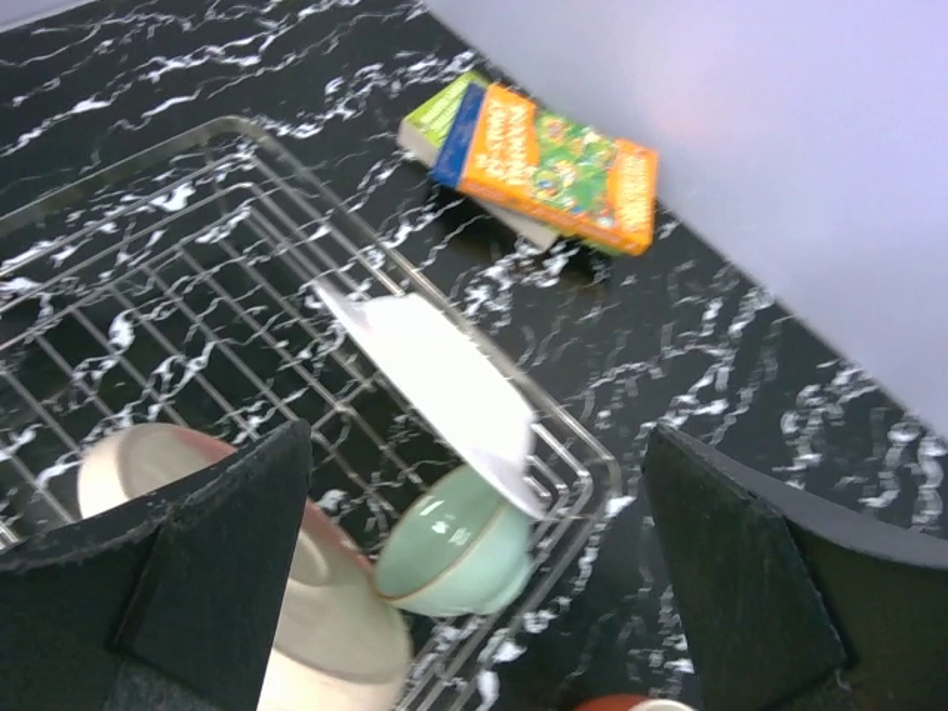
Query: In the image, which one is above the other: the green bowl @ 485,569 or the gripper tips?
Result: the gripper tips
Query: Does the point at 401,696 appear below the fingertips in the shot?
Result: yes
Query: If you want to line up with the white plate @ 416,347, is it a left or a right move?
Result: left
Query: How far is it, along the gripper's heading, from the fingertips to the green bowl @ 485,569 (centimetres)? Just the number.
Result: 4.4
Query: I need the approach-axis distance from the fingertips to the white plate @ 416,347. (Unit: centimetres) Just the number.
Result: 12.3
